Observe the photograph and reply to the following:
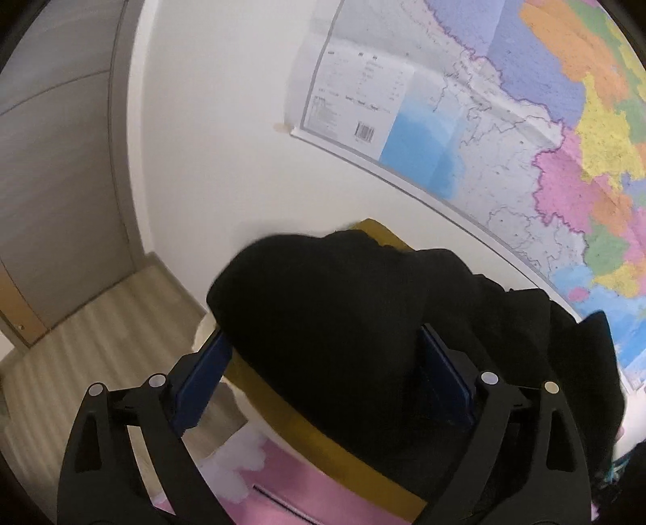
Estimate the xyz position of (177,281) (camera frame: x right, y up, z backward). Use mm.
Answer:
(-686, -92, -1028)

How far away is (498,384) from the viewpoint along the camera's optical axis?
0.199 ft

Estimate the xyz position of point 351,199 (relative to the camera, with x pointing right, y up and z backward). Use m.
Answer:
(0.041, 0.092, -0.360)

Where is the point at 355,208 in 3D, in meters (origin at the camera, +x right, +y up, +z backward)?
(0.047, 0.078, -0.363)

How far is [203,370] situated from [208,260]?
2.317 feet

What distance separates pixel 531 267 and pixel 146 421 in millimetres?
388

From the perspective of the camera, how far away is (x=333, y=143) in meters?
0.33

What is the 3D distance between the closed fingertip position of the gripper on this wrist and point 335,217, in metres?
0.28

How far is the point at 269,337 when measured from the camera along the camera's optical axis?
4.38 inches

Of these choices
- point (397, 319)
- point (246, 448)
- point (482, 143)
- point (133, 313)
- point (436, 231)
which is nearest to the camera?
point (397, 319)

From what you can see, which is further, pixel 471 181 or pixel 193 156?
pixel 193 156

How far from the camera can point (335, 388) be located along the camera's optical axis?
10.1cm

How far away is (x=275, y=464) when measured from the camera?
0.16 m

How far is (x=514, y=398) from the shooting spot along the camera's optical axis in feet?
0.17

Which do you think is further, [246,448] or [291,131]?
[291,131]

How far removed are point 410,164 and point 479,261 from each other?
0.527 ft

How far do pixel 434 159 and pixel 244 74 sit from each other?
35.5 cm

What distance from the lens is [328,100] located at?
29.7cm

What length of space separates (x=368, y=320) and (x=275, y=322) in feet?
0.15

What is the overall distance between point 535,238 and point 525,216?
0.03 m

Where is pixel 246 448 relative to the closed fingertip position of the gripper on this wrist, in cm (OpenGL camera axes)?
(-6.8, -13.2, -3.8)

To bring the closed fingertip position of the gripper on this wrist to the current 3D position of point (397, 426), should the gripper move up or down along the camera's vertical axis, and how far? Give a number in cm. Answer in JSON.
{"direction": "down", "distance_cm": 4.1}

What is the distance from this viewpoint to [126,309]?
2.880ft

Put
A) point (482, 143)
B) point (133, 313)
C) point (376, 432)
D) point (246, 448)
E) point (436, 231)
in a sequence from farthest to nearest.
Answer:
point (133, 313) > point (436, 231) > point (482, 143) > point (246, 448) > point (376, 432)

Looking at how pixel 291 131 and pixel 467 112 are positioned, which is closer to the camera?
pixel 467 112

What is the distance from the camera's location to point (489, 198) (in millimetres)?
248

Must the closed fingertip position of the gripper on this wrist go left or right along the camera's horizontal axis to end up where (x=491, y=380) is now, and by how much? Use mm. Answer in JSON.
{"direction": "right", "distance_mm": 57}
